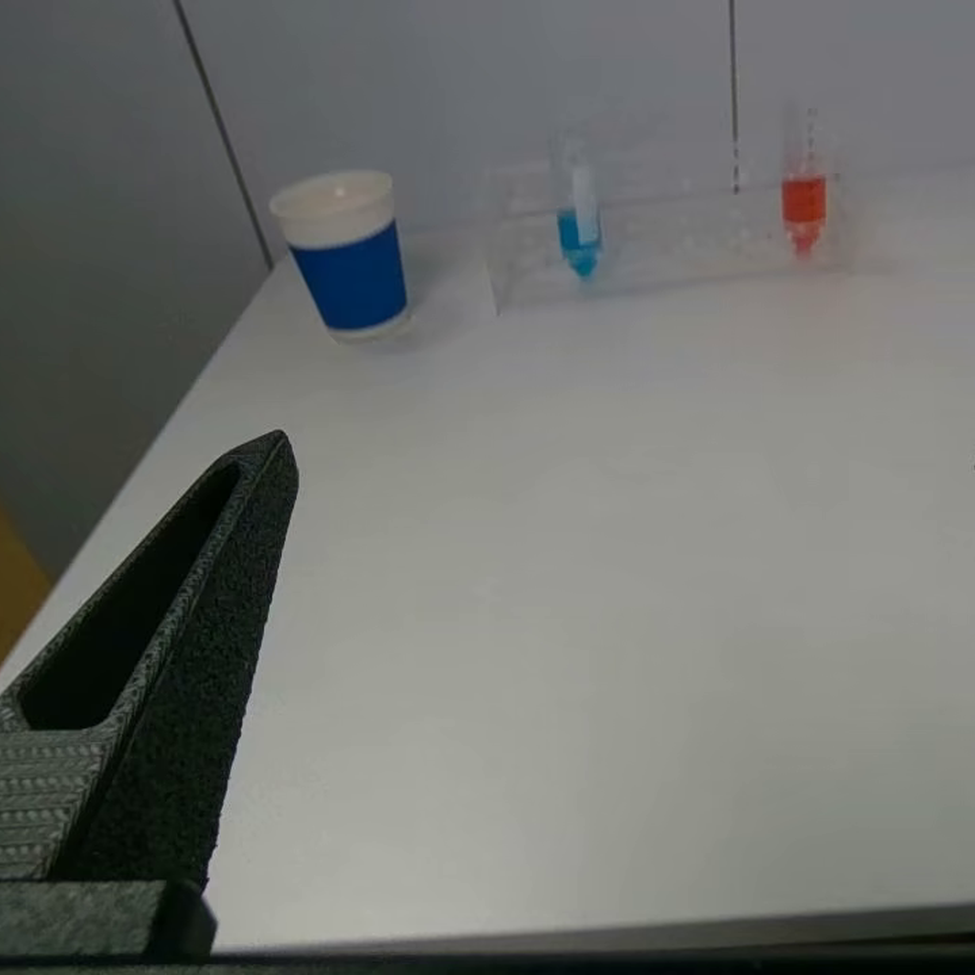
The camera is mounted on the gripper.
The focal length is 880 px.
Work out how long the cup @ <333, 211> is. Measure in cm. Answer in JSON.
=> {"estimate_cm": 11.6}
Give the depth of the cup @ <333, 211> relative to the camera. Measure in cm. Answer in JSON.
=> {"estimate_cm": 53.1}
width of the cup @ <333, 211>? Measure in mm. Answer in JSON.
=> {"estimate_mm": 64}
